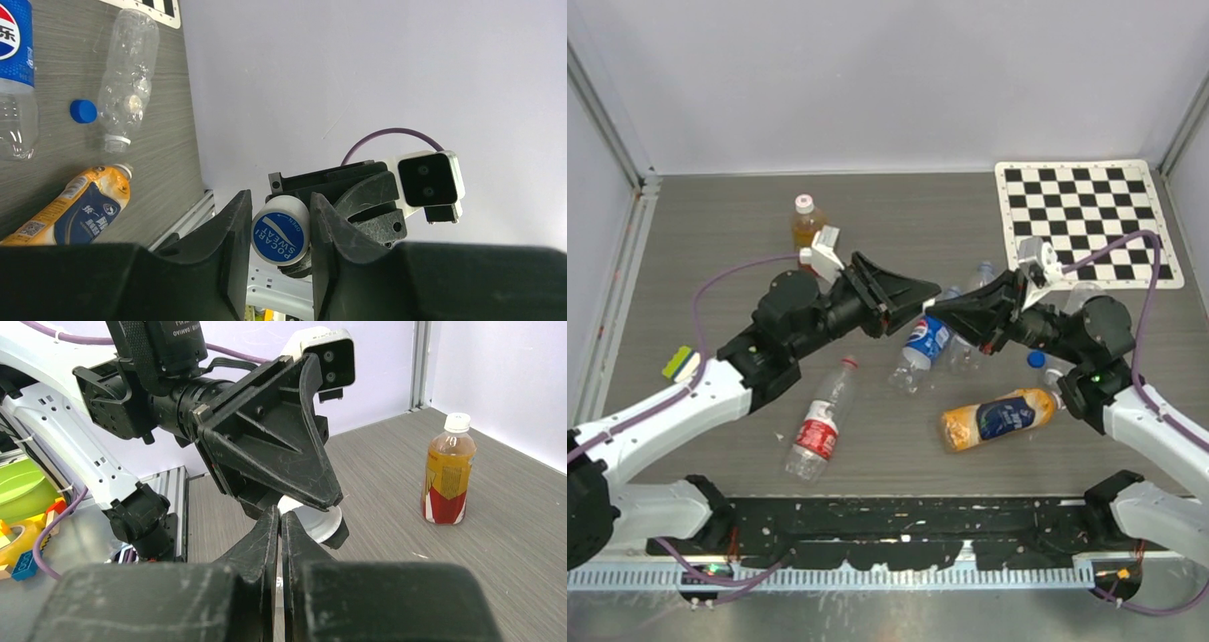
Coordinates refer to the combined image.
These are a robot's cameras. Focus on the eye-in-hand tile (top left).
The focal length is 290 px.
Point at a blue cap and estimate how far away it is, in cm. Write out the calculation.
Position in the image: (83, 111)
Edges: (83, 99), (83, 123)
Span in the image = 123 - 99 = 24 px
Real span ≈ 3.0 cm
Distance = focal length * real span / span in the image = 290 * 3.0 / 24 = 36.2 cm
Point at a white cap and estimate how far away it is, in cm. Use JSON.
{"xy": [280, 230], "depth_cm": 13.2}
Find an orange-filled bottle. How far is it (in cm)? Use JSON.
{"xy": [73, 207], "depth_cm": 30.7}
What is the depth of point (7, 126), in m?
0.23
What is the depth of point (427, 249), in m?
0.04
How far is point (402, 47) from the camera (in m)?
0.63
